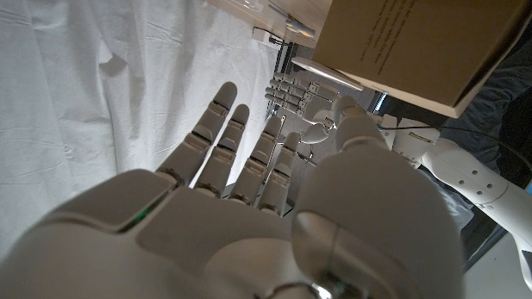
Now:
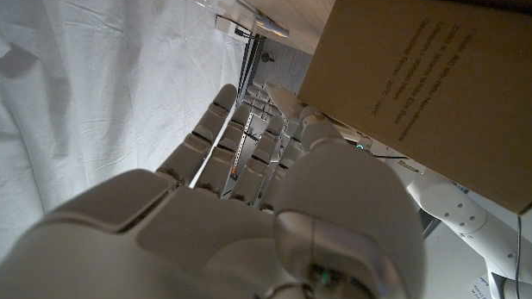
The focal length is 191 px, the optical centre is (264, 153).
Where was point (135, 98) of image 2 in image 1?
[187, 96]
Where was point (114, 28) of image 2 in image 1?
[176, 41]
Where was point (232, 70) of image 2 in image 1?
[265, 75]
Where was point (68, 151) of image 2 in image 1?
[139, 134]
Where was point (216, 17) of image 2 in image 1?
[253, 29]
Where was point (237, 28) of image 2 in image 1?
[271, 37]
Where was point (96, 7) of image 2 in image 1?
[165, 25]
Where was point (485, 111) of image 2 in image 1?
[428, 42]
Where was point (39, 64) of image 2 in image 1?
[127, 67]
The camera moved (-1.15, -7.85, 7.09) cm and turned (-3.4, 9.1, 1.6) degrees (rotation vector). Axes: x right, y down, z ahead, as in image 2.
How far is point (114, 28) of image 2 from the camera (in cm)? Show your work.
Same point in image 1: (176, 41)
Lens distortion: small, but non-square pixels can throw off triangulation
Depth by eye ≈ 52.0 cm
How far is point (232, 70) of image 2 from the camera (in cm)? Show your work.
Same point in image 1: (265, 75)
Lens distortion: small, but non-square pixels can throw off triangulation
Depth by eye ≈ 95.7 cm
